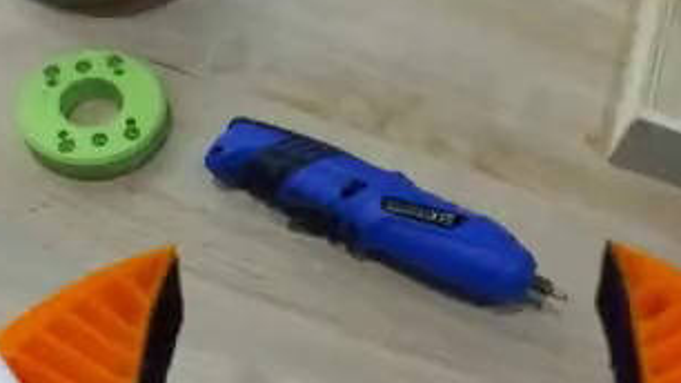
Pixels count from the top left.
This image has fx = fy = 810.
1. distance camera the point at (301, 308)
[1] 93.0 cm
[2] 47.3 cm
2
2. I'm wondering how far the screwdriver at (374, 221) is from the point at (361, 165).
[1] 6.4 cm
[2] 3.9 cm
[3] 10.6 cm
2
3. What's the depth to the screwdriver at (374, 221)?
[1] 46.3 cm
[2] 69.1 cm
1
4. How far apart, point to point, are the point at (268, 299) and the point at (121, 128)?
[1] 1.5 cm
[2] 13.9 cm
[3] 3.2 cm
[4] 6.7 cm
2
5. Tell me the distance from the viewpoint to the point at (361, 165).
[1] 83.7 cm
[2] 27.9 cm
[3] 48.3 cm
3
